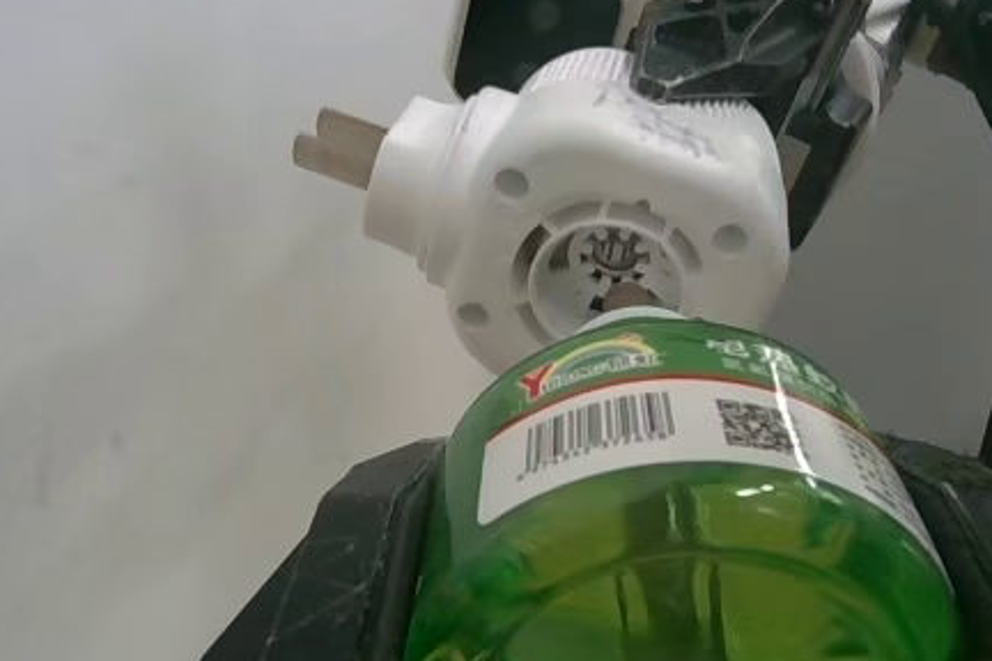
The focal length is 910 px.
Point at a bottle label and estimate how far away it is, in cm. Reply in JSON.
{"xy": [669, 393], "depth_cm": 6.9}
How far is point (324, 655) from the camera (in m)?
0.061
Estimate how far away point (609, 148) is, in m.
0.135
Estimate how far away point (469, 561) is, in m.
0.065
